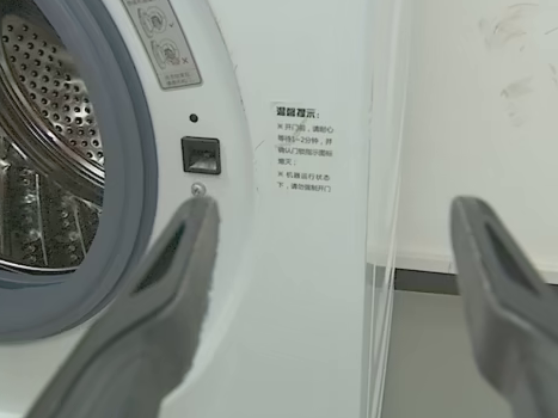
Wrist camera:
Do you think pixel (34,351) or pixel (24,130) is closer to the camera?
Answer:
Looks like pixel (34,351).
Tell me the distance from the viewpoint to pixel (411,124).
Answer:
That's 90.5 centimeters.
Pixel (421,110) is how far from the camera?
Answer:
89.1 centimeters.
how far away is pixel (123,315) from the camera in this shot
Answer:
It's roughly 8.7 centimeters from the lens.
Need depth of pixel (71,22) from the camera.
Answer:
Somewhere near 32.5 centimeters.
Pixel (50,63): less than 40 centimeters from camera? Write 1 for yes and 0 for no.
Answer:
0
